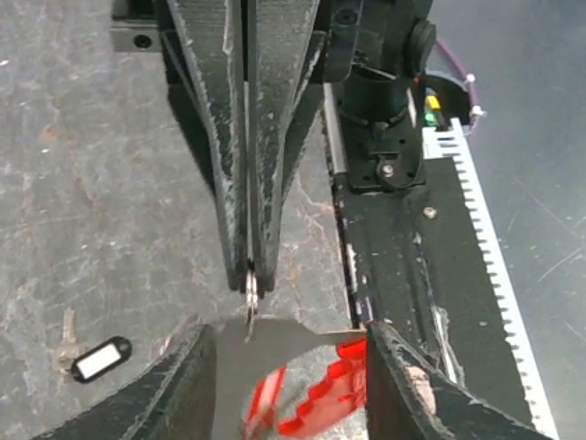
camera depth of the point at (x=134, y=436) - 0.08 metres
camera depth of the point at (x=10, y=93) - 0.62 metres
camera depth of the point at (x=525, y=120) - 0.59 metres
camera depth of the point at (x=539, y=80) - 0.62 metres
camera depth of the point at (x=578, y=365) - 0.44 metres
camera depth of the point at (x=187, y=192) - 0.55 metres
